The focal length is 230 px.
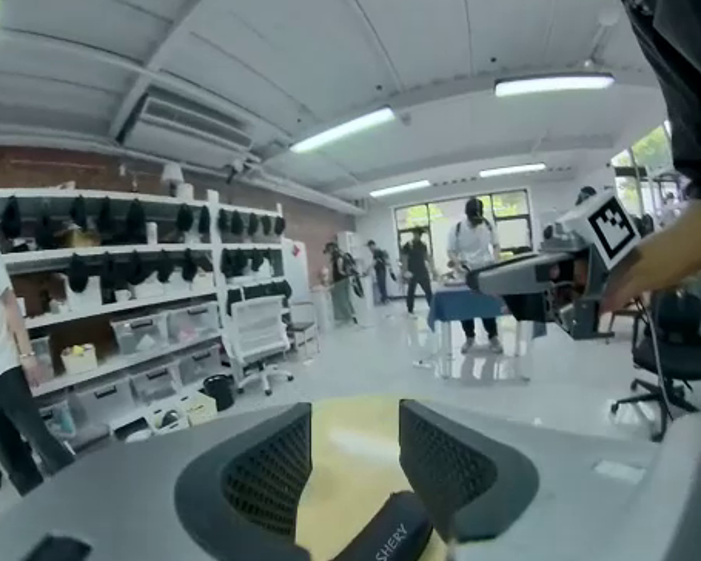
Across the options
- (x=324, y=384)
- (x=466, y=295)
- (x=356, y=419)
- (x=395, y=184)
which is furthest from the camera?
(x=395, y=184)

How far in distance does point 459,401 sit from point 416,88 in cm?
311.4

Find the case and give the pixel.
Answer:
(376, 554)

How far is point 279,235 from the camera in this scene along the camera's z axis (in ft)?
9.931

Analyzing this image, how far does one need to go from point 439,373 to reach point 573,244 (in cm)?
200.5

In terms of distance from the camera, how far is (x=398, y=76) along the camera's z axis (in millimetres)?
1970

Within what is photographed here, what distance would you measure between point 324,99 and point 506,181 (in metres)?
4.078

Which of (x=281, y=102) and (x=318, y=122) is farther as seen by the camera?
(x=318, y=122)

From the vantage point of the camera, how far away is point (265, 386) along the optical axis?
2.042m

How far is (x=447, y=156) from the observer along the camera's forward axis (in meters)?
3.955

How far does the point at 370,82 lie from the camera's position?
2.086 metres

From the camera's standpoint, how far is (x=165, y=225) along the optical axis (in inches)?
75.31

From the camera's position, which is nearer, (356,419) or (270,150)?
(356,419)

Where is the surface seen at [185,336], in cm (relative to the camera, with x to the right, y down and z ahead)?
(-147.3, 49.3, 180.5)

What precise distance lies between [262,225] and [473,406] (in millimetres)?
2898

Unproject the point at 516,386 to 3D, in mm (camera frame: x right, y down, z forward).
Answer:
(1292, 820, 1473)

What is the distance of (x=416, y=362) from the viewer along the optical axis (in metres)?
2.205

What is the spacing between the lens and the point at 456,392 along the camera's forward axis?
1.590 m
